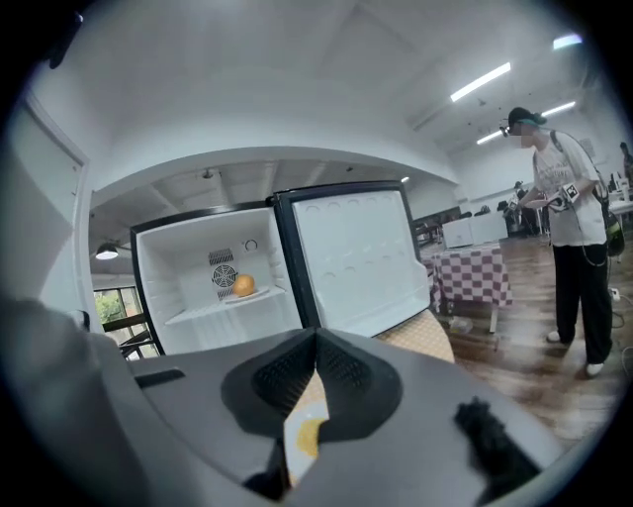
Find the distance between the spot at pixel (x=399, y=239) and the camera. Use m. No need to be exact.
0.42 meters
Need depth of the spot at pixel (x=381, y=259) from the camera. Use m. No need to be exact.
0.40 meters
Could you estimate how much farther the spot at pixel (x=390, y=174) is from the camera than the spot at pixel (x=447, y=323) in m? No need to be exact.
3.14 meters
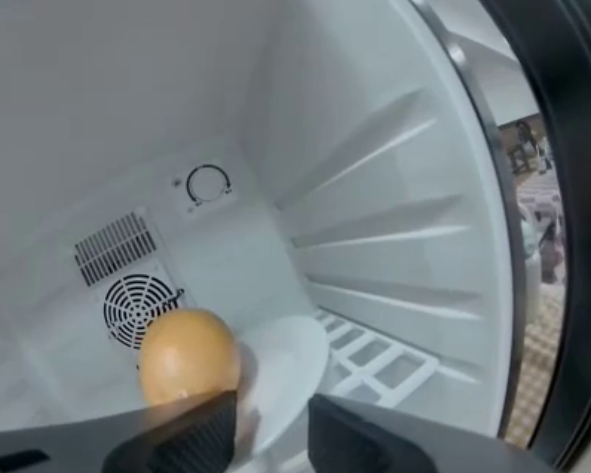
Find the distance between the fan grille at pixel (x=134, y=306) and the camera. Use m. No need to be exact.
0.19 meters
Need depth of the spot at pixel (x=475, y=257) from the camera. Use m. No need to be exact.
0.08 meters
